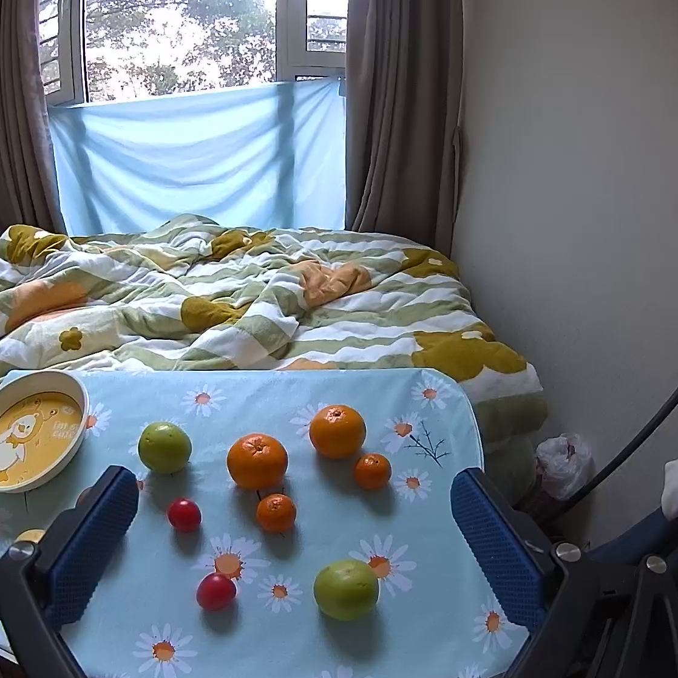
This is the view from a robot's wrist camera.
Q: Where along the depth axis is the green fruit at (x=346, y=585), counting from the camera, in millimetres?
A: Approximately 243 mm.
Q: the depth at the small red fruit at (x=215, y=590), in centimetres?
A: Approximately 25.9 cm.
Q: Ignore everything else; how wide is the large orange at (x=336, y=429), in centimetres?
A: Approximately 5.8 cm.
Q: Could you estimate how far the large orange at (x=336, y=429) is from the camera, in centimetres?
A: Approximately 36.5 cm.
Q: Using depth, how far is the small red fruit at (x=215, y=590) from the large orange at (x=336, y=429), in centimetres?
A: Approximately 19.2 cm.
